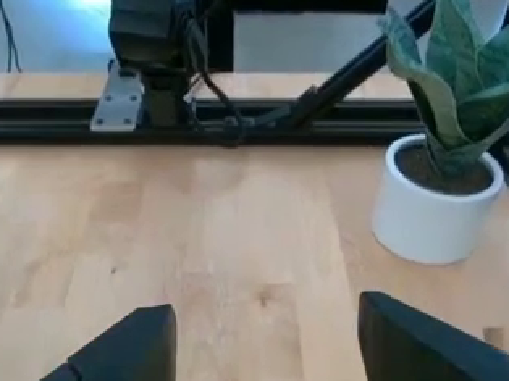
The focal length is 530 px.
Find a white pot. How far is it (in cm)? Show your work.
Location: (427, 221)
Edges: (381, 186), (485, 219)
Span in the image = √((485 − 381)² + (219 − 186)²) = 109 px
Physical span ≈ 8.6 cm
Depth = focal length × physical span ÷ span in the image = 530 × 8.6 ÷ 109 = 41.8 cm
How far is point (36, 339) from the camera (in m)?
0.40
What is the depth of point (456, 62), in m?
0.37
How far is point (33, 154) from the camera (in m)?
0.58
